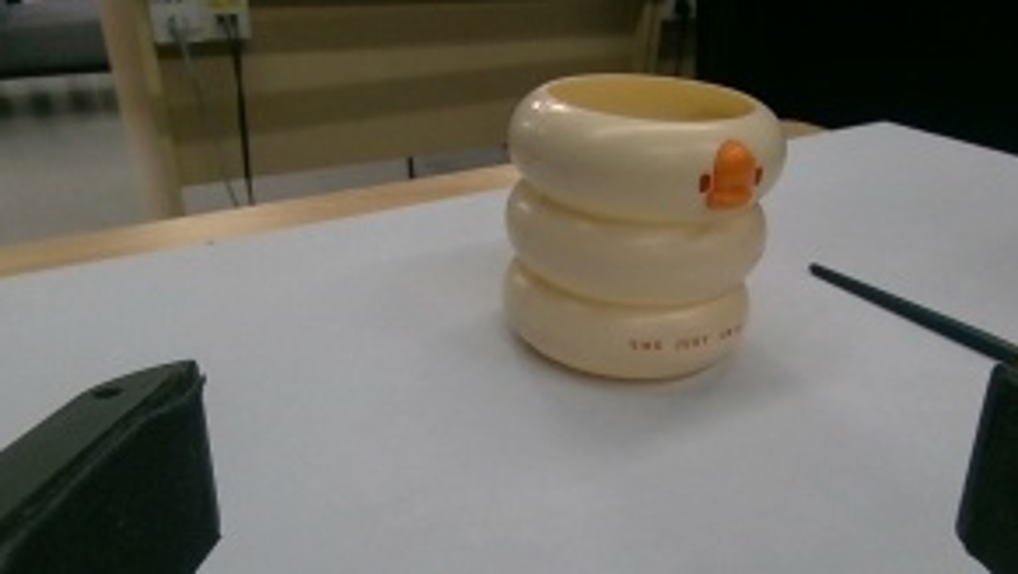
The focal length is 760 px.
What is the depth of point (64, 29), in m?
2.978
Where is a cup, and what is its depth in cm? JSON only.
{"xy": [648, 152], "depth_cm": 25.1}
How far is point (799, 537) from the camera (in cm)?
23.2
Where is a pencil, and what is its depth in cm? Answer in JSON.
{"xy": [942, 323], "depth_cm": 35.3}
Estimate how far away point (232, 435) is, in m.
0.266
